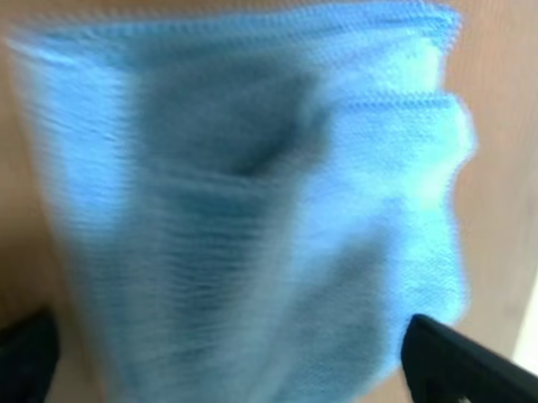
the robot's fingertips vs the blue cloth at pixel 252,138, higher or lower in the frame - lower
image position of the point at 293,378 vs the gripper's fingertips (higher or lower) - lower
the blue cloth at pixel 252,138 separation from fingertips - 0.05 m
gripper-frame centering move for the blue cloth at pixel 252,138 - 0.01 m right; 0.04 m up
